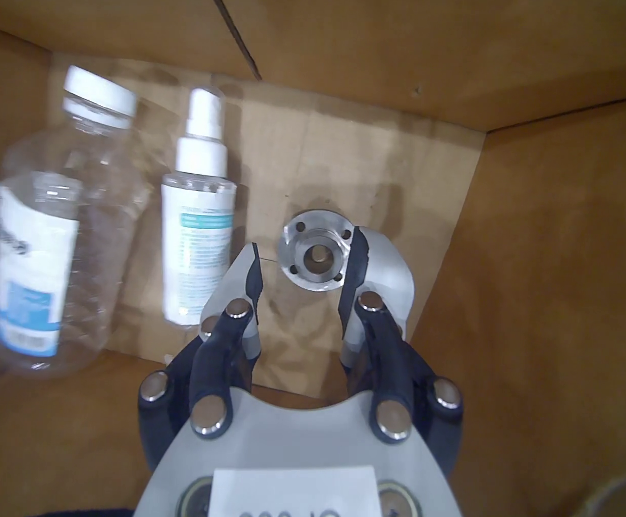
**Question:** How far is the white cap located at (100, 93) located from the small white-nozzled spray bottle located at (198, 229) in centimeters? A rough figure will do.
**Answer:** ~8 centimetres

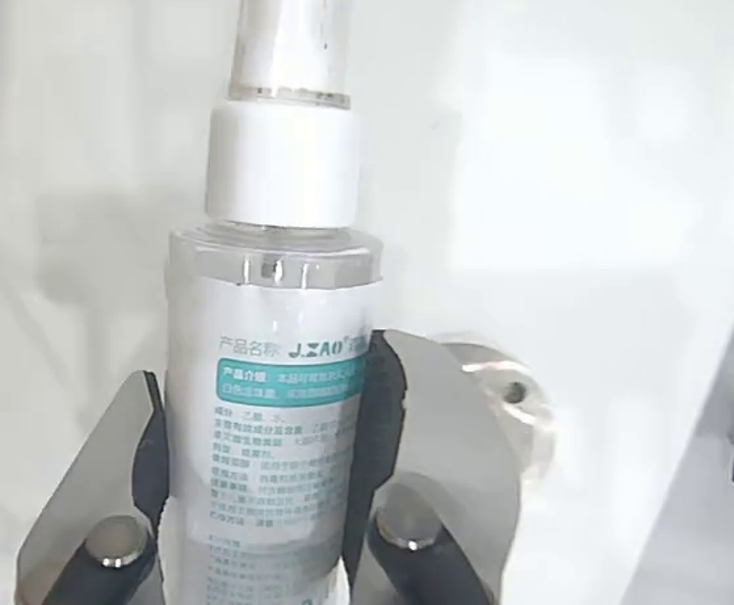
**Question:** How far is point (569, 126) located from point (364, 45) in centimeters? A rough figure will do.
**Answer:** ~6 centimetres

